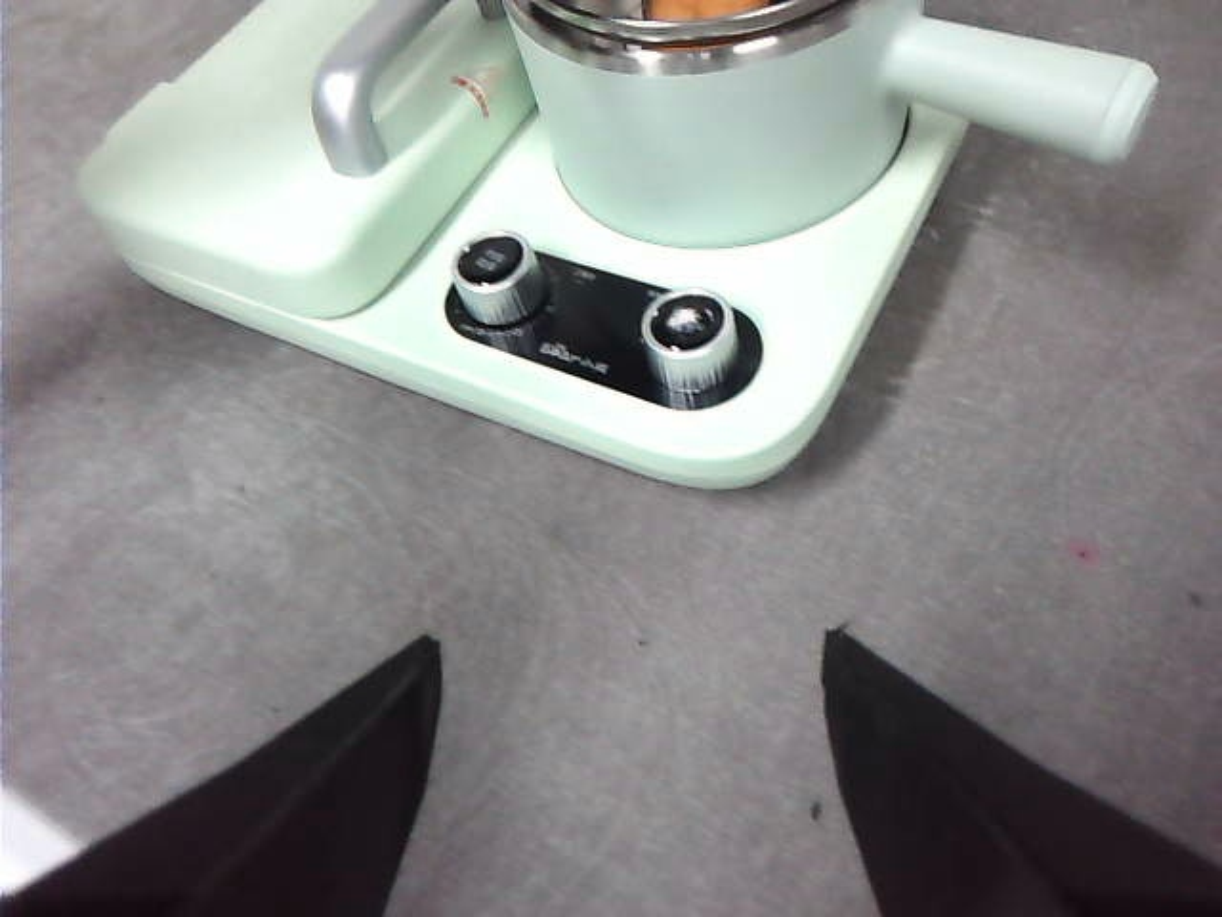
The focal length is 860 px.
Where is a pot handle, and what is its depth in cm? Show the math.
Location: (1022, 86)
Opposite edges: (894, 37), (1142, 120)
Size in pixels = √((1142 - 894)² + (120 - 37)²) = 262 px
Real size ≈ 8.3 cm
Depth = focal length × real size / size in pixels = 860 × 8.3 / 262 = 27.2 cm
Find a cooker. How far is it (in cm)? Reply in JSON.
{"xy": [631, 409], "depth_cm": 30.9}
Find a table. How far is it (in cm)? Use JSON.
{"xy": [1070, 633], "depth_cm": 29.7}
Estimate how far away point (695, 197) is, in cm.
32.4
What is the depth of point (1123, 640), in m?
0.29
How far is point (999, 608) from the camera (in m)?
0.30
